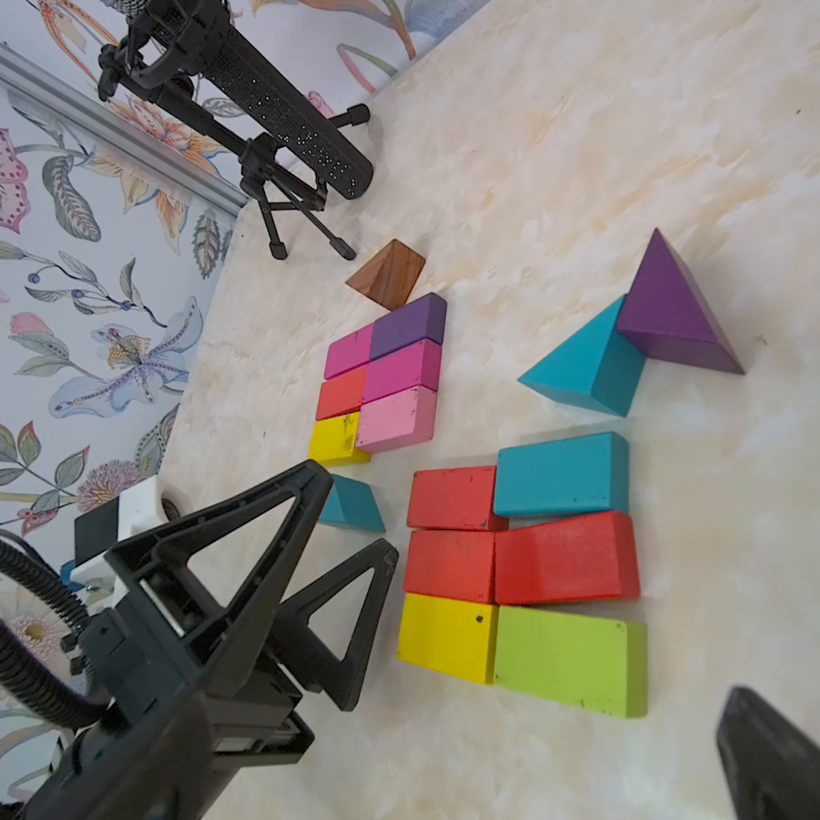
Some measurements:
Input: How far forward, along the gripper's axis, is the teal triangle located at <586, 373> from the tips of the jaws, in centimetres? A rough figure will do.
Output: Approximately 13 cm.
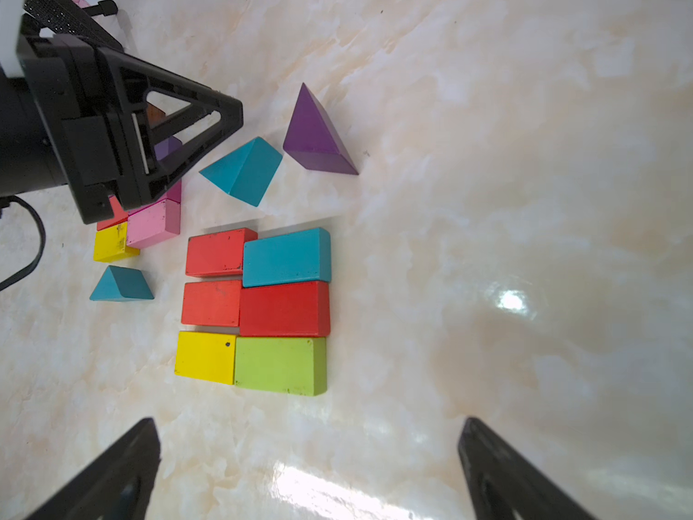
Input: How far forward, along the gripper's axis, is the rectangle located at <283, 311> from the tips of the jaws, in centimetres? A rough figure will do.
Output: Approximately 10 cm.
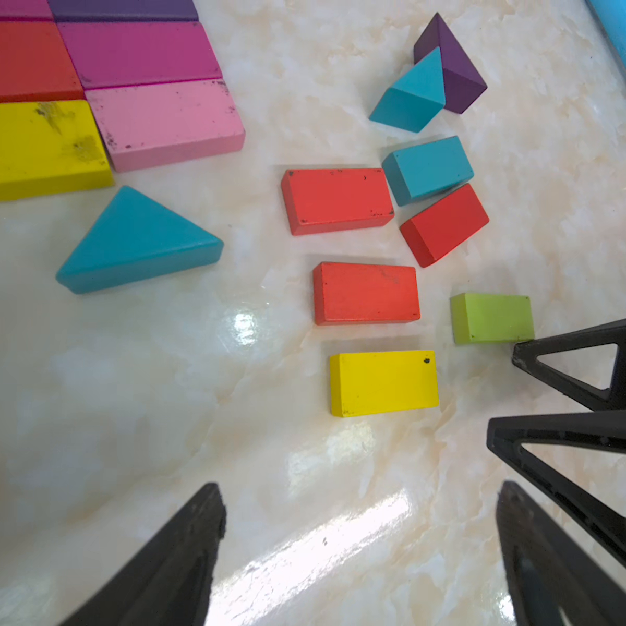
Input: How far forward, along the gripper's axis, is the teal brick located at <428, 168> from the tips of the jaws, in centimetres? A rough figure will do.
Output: Approximately 17 cm.
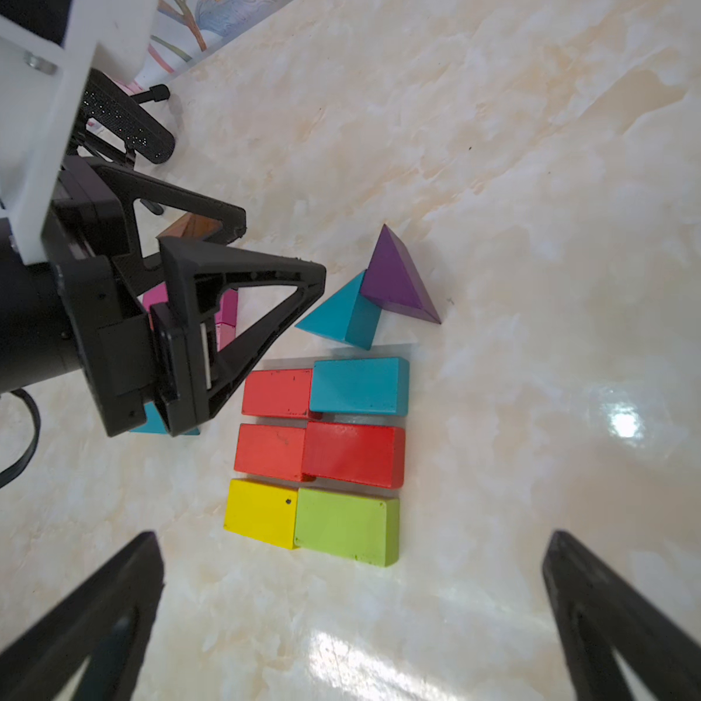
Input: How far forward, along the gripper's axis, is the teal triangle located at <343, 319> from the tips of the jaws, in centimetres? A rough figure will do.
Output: Approximately 15 cm.
